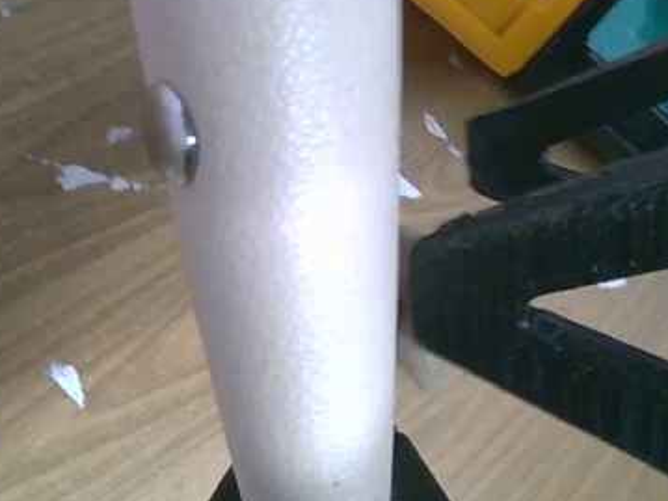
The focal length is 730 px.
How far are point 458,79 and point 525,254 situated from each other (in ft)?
0.771

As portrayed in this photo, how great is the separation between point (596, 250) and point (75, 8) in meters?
0.196

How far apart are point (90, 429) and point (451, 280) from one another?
144 mm

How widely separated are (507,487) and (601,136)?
15.0 centimetres

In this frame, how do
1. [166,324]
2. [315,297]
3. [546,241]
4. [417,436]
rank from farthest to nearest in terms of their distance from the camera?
[417,436], [166,324], [546,241], [315,297]

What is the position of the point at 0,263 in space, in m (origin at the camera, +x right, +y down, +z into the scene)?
(-0.091, 0.003, 0.197)

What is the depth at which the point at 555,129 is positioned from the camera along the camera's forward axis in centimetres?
13.4

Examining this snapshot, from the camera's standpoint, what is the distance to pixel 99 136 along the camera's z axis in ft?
0.718

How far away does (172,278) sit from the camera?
222mm

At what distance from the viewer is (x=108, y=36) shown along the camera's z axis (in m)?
0.227

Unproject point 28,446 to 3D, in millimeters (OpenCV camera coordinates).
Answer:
(-80, 51, 192)

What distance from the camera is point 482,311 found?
90 millimetres

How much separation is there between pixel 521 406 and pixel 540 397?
0.204 m

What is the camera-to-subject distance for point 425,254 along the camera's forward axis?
90 mm

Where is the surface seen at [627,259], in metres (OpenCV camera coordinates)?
(0.032, 0.001, 0.079)

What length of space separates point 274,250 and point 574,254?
48mm

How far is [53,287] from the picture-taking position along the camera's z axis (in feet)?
0.666

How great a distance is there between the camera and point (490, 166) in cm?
14.0

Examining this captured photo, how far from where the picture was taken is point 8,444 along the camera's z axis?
0.621 ft

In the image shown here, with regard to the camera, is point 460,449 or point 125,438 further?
point 460,449

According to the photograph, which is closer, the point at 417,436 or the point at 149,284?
the point at 149,284

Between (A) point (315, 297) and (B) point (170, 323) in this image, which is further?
(B) point (170, 323)

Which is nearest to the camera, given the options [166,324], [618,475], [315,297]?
[315,297]
